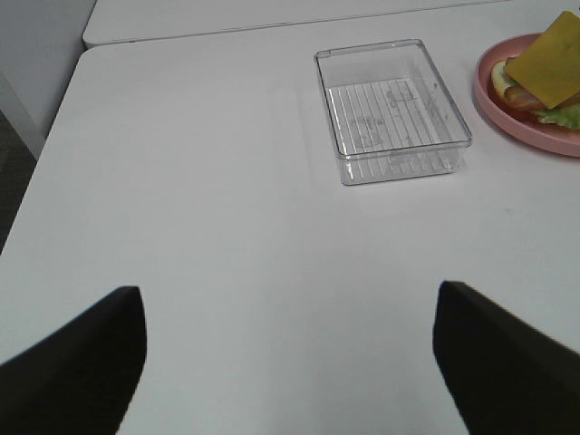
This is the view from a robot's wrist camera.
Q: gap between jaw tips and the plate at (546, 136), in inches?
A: 17.6
